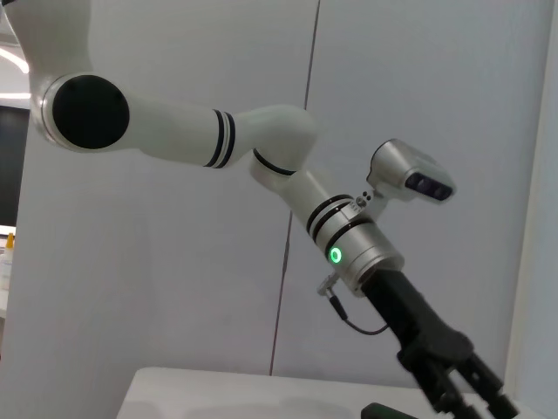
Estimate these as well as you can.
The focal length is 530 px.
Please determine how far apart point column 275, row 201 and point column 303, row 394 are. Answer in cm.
26.4 centimetres
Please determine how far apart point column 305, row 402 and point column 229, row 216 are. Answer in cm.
26.7 centimetres
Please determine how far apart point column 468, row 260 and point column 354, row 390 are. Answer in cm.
25.3 centimetres
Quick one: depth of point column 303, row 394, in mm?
702 millimetres
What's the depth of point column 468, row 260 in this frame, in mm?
787 millimetres
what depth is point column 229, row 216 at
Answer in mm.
740 millimetres
